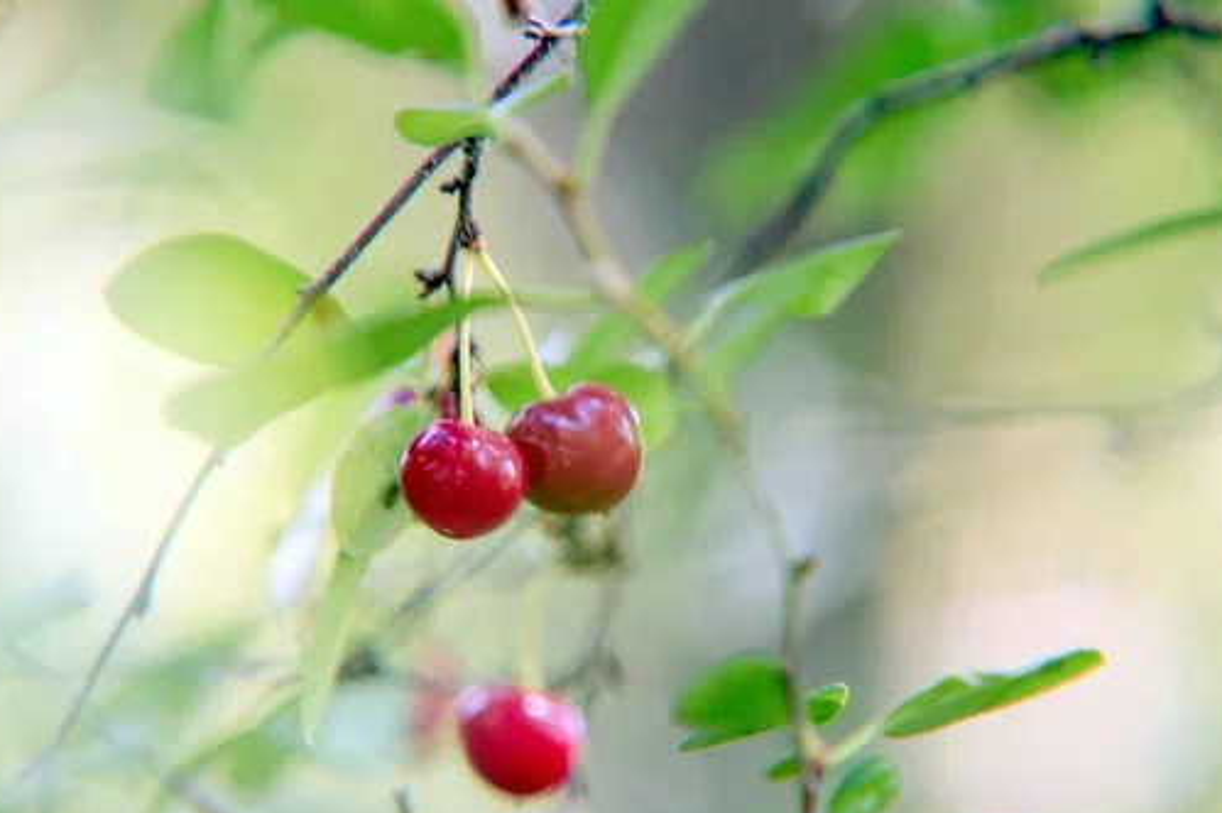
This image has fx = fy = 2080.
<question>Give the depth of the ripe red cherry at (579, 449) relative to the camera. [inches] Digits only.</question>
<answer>6.9</answer>
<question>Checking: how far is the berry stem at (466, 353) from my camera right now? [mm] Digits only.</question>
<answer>169</answer>
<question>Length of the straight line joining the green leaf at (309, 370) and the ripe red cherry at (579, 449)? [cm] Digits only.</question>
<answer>3.1</answer>
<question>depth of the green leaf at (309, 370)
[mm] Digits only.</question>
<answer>150</answer>
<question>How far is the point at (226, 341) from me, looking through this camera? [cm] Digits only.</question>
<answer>16.5</answer>
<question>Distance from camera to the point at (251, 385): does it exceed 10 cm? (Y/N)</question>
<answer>Y</answer>
